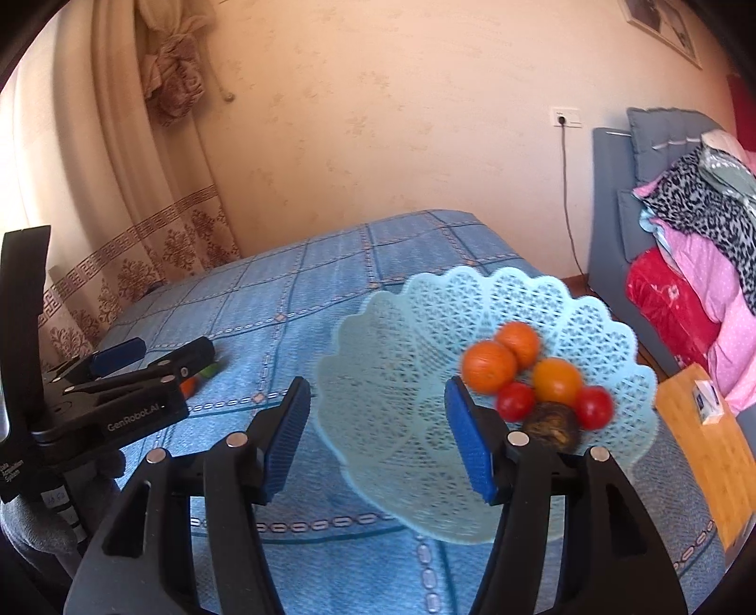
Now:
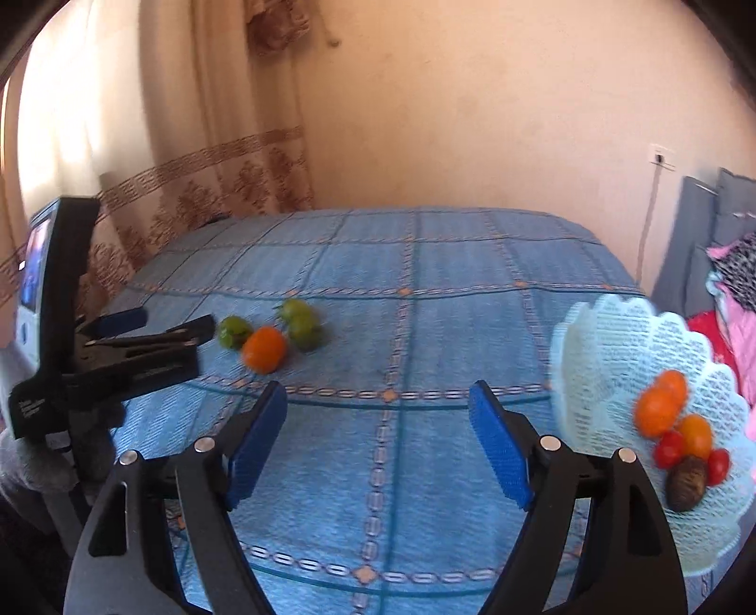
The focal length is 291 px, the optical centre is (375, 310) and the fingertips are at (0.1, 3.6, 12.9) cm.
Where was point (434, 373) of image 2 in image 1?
[291, 375]
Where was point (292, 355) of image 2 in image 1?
[200, 384]
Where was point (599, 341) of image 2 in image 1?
[420, 319]
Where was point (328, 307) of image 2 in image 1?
[226, 343]
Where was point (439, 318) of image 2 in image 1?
[301, 332]
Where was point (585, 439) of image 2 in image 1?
[411, 408]
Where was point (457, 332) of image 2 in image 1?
[312, 340]
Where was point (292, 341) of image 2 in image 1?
[199, 374]
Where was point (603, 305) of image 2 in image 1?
[411, 286]
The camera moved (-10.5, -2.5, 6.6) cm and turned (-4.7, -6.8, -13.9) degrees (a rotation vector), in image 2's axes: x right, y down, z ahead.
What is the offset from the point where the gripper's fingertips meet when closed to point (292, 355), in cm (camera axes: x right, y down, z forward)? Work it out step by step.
In image 1: (200, 384)
Lens distortion: too large to triangulate
Depth ≈ 24.8 cm
Right of the camera ≈ -7.3 cm
Down from the camera ≈ 4.0 cm
From the fingertips = (right, down, depth) - fingertips = (-7.3, 4.0, 24.8) - (0.1, 3.6, 12.9) = (-7.4, 0.4, 11.9) cm
Between the fingers? no
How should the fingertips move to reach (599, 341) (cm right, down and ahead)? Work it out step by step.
In image 1: (420, 319)
Lens distortion: too large to triangulate
Depth ≈ 17.0 cm
Right of the camera ≈ 16.9 cm
Down from the camera ≈ 2.3 cm
From the fingertips = (right, down, depth) - fingertips = (16.9, 2.3, 17.0) - (0.1, 3.6, 12.9) = (16.8, -1.3, 4.1) cm
Between the fingers? no
